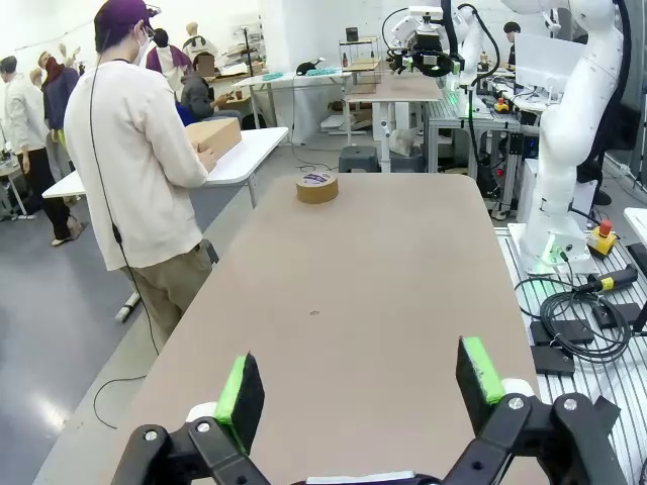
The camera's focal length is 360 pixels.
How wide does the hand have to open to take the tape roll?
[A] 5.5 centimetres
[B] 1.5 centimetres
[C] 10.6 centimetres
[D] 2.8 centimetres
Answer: C
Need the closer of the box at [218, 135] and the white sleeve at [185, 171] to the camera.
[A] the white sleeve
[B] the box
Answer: A
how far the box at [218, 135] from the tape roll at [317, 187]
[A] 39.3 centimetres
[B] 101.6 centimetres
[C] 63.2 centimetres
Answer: C
